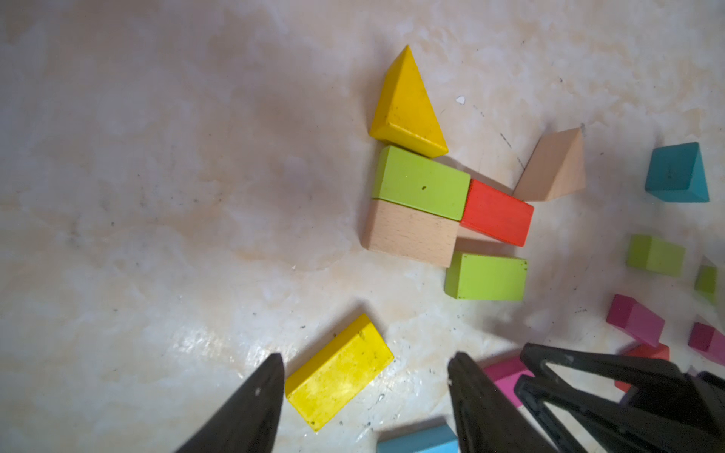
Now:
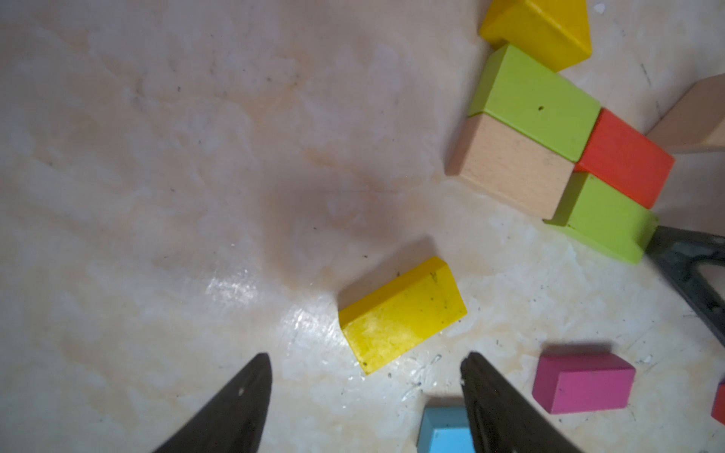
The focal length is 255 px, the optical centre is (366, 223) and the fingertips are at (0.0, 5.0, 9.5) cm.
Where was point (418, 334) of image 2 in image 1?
[356, 385]
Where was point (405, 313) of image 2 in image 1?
[341, 371]
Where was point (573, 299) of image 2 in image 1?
[485, 320]
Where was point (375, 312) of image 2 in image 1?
[314, 376]
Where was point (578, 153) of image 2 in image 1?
[460, 214]
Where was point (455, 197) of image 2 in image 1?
[373, 262]
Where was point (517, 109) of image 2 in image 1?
[405, 192]
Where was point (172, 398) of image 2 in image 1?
out of view
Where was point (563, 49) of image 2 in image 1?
[428, 147]
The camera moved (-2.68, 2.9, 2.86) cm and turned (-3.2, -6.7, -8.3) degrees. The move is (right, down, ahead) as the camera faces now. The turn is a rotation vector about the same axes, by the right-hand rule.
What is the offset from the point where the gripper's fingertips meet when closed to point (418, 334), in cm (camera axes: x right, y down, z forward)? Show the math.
Match in image 1: (356, 385)
Lens distortion: small
Corrected for the turn = (356, 385) rotated by (3.2, 6.7, 8.3) degrees = (364, 364)
Disparity in x = 364 - 418 = -54 px
Pixels from centre = 364 - 366 = -2 px
Depth = (focal length · move right - pixels from centre · move ahead) / disparity = (255 · (-2.68) - (-2) · 2.86) / (-54) = (-683.4 - (-5.72)) / (-54) = -677.68 / (-54) = 12.5 cm
Right of the camera ≈ 2.5 cm
Down from the camera ≈ 5.1 cm
From the fingertips = (right, down, depth) - fingertips = (2.5, 5.1, 12.5) - (0.0, 5.0, 9.5) = (2.5, 0.1, 3.0) cm
Between the fingers? no
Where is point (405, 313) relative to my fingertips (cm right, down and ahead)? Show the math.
Match in image 1: (341, 371)
Lens distortion: small
Corrected for the turn = (341, 371) rotated by (3.2, 6.7, 8.3) degrees = (352, 349)
Disparity in x = 352 - 405 = -53 px
Pixels from centre = 352 - 366 = -14 px
Depth = (focal length · move right - pixels from centre · move ahead) / disparity = (255 · (-2.68) - (-14) · 2.86) / (-53) = (-683.4 - (-40.04)) / (-53) = -643.36 / (-53) = 12.1 cm
Right of the camera ≈ 1.8 cm
Down from the camera ≈ 4.0 cm
From the fingertips = (right, down, depth) - fingertips = (1.8, 4.0, 12.1) - (0.0, 5.0, 9.5) = (1.8, -1.0, 2.6) cm
Between the fingers? no
